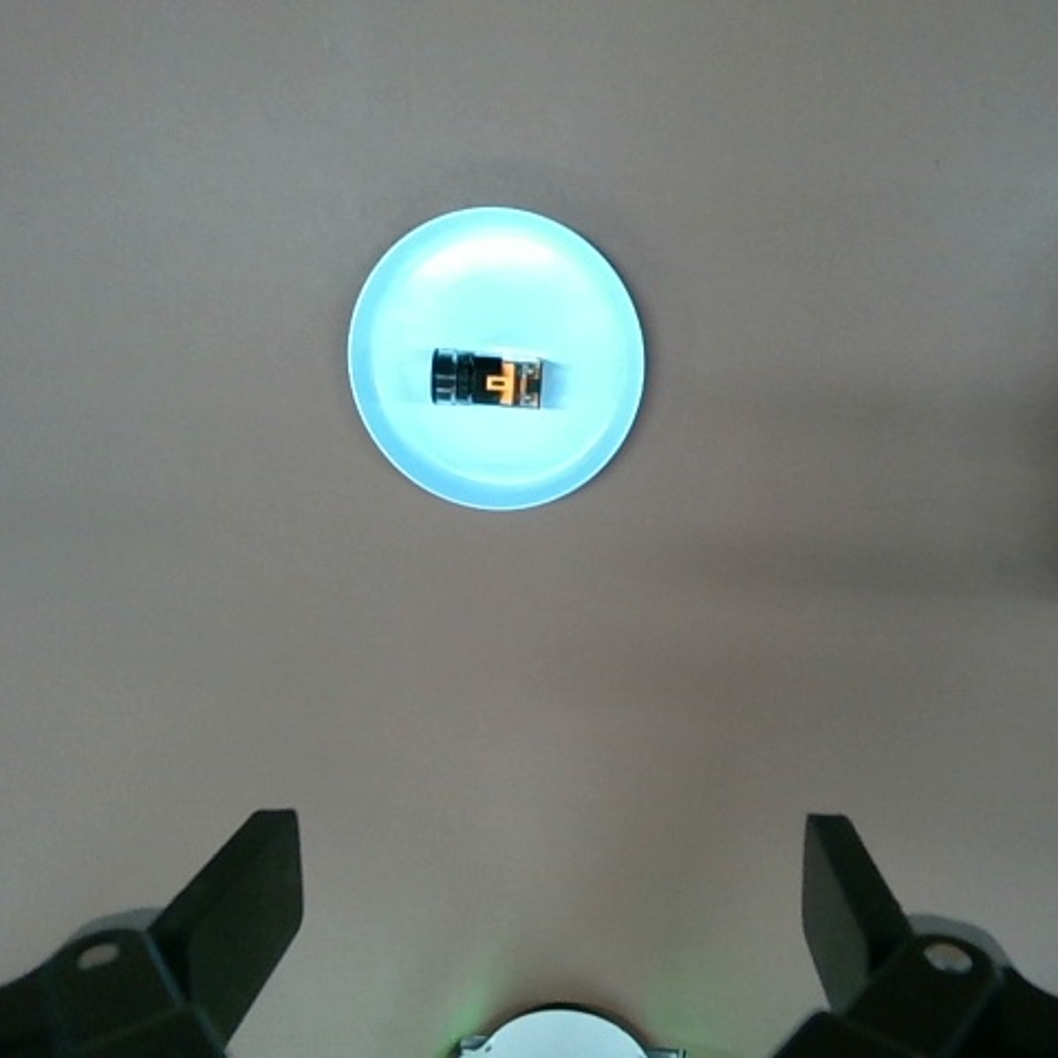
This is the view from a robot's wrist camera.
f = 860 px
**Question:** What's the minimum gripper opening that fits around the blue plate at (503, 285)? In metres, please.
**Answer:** 0.184

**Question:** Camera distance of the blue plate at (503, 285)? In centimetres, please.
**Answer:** 53.0

